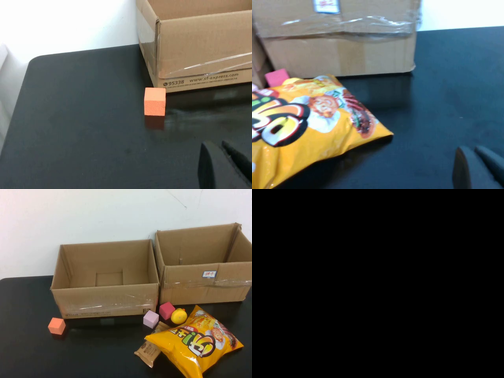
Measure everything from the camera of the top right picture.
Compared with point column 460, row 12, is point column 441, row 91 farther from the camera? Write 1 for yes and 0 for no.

0

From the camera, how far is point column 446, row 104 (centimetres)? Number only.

43.8

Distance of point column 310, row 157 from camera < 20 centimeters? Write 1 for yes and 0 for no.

0

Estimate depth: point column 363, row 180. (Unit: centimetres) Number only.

32.8

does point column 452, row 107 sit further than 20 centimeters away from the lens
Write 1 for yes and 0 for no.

1

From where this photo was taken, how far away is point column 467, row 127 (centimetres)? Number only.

39.7

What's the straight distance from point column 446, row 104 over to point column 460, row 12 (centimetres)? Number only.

34.0

